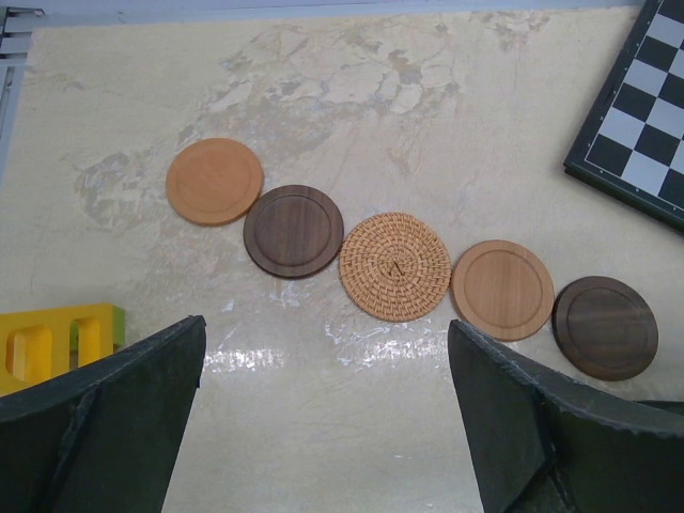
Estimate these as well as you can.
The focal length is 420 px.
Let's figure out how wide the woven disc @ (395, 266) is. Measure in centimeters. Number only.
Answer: 9.9
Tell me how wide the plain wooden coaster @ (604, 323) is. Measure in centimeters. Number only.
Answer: 9.0
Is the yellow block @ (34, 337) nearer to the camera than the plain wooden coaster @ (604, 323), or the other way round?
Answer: yellow block
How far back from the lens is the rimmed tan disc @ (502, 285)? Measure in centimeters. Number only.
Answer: 36.2
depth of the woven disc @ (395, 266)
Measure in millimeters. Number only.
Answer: 366
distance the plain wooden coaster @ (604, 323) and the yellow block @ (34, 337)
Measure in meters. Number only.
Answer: 0.424
